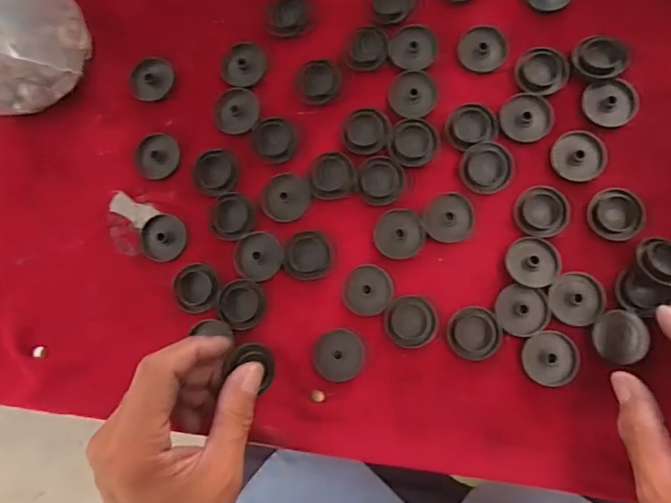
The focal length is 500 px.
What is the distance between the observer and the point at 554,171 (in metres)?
0.324

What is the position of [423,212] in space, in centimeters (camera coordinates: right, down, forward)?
(5.9, -2.6, 33.3)

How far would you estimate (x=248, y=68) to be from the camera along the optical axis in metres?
0.360

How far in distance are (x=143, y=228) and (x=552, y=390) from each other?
11.49 inches

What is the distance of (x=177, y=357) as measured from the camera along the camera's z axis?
26.7cm

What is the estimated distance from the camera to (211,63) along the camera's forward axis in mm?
365

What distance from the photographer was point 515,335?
31.5cm

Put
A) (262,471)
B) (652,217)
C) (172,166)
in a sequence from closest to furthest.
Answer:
(652,217), (172,166), (262,471)

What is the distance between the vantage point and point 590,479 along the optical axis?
0.974 ft

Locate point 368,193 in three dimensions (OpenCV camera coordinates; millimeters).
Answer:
(23, -39, 337)

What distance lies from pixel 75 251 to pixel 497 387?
30.4 centimetres

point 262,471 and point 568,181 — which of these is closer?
point 568,181

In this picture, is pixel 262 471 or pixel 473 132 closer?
pixel 473 132

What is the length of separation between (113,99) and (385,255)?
229 mm

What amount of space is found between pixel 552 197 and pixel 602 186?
33 millimetres

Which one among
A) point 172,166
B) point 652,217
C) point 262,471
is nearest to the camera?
point 652,217

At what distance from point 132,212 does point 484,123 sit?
0.827 feet

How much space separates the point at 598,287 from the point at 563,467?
0.370 ft

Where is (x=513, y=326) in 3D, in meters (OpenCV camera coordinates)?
(0.113, 0.048, 0.315)

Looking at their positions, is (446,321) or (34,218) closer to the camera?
(446,321)

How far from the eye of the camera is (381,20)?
13.84 inches

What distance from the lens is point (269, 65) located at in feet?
1.177

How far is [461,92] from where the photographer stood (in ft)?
1.120
